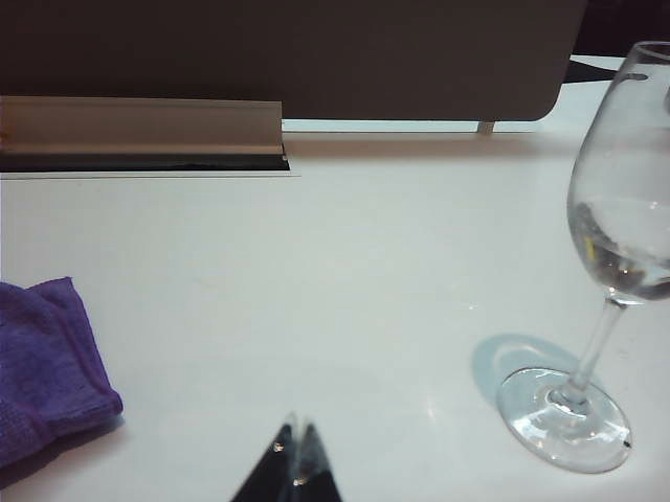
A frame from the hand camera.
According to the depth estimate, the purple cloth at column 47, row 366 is 0.275 m from the camera.
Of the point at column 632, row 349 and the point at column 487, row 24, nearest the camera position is the point at column 632, row 349.
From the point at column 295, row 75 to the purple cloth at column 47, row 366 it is 0.464 m.
